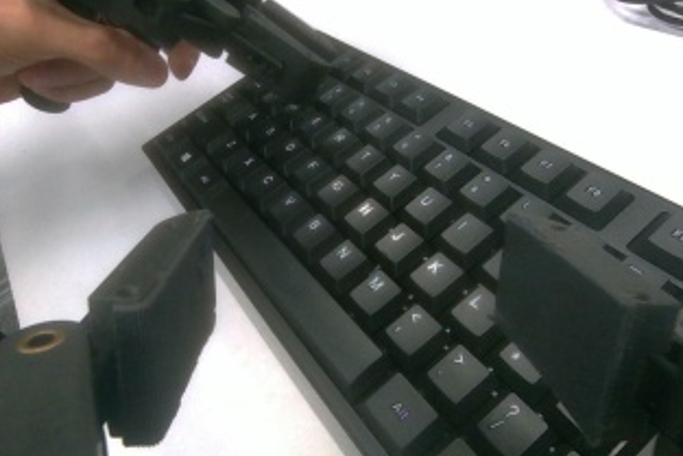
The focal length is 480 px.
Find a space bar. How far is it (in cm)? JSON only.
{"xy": [348, 354], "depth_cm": 15.2}
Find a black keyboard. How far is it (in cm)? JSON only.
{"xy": [361, 186], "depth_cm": 20.0}
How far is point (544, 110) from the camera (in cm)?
22.5
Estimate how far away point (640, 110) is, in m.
0.210
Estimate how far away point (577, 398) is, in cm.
7.5
